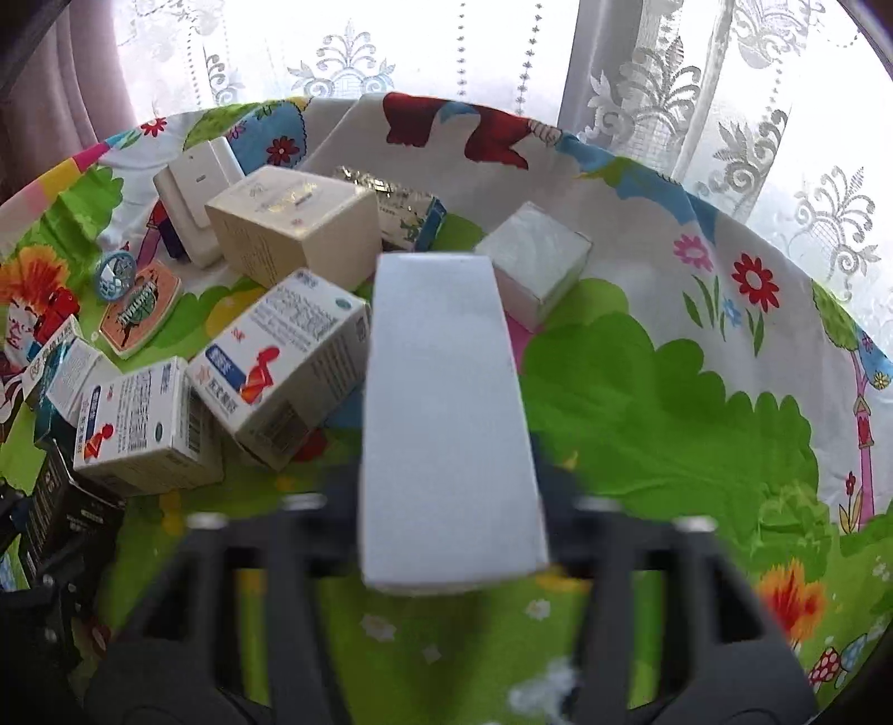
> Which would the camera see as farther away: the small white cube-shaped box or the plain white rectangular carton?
The small white cube-shaped box
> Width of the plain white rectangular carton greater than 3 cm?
Yes
